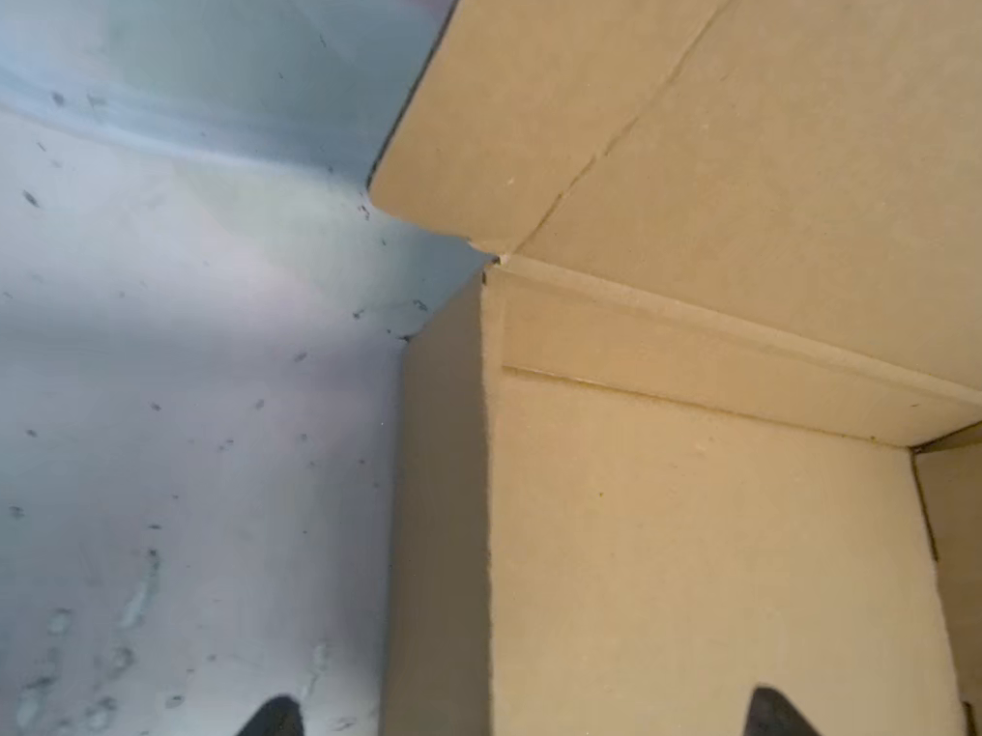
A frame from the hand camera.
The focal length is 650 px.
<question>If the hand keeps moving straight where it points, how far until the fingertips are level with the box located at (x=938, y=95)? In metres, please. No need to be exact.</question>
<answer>0.07 metres</answer>
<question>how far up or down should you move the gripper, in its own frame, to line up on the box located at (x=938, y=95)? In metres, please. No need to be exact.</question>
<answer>up by 0.07 metres</answer>
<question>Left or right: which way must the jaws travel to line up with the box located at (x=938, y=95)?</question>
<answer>right</answer>
